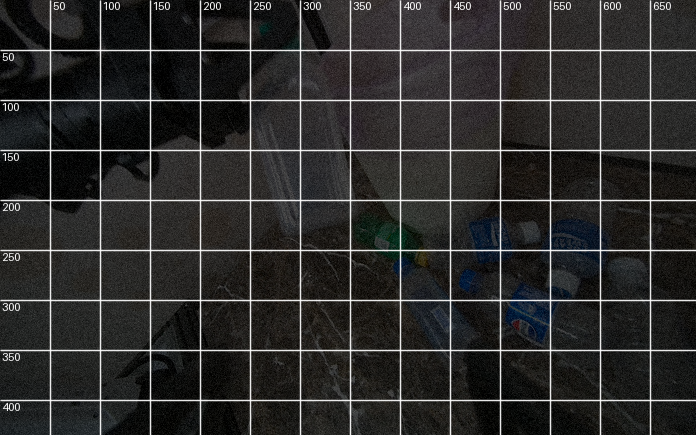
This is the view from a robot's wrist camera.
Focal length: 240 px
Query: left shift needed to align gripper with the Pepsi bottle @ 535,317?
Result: No
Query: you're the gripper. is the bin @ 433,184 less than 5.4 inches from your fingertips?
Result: No
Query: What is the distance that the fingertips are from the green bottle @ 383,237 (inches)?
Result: Around 13.9 inches
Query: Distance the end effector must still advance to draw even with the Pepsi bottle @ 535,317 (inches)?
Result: Around 5.5 inches
